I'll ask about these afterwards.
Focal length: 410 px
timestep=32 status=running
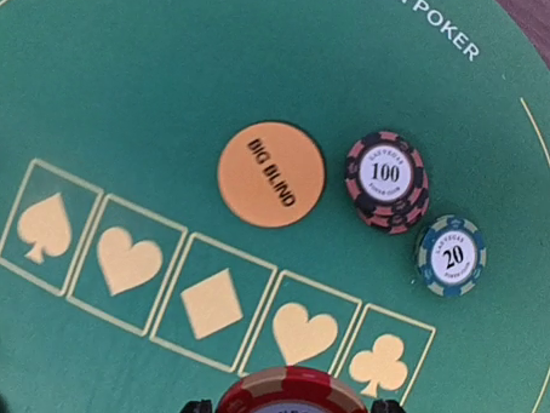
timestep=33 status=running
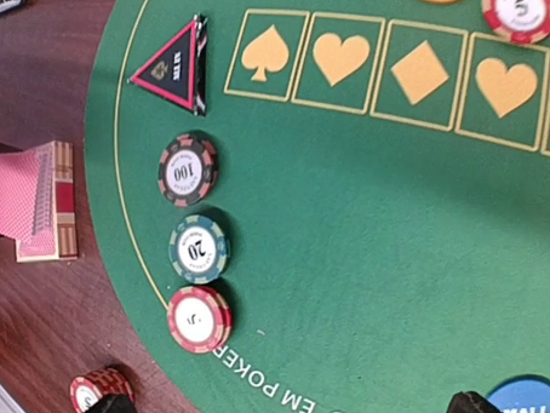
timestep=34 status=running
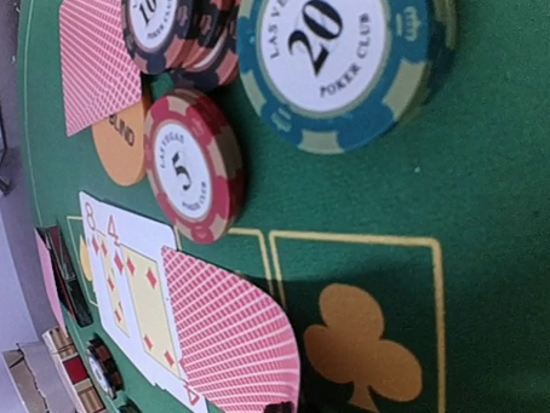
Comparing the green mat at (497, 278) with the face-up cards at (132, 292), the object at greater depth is the face-up cards.
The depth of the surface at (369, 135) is 0.060 m.
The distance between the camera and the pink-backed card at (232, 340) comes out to 0.117 m.
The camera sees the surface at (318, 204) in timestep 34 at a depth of 0.084 m.
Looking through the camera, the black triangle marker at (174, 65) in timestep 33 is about 0.246 m away.
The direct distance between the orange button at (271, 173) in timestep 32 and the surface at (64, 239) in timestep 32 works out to 0.106 m.
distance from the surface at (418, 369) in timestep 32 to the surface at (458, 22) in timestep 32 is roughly 0.199 m
